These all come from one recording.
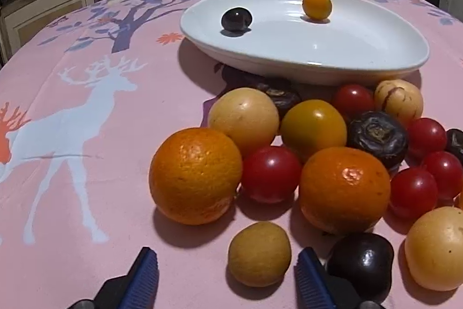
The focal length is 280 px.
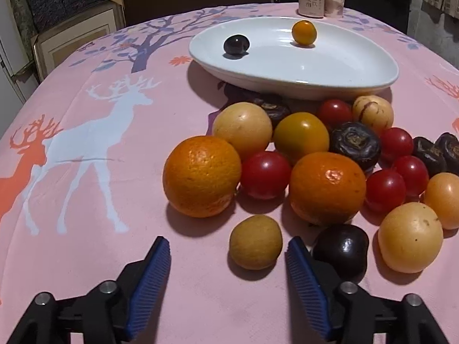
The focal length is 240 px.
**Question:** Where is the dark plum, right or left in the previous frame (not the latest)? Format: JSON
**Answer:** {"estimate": "right"}

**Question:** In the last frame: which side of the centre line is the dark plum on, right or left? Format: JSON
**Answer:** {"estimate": "right"}

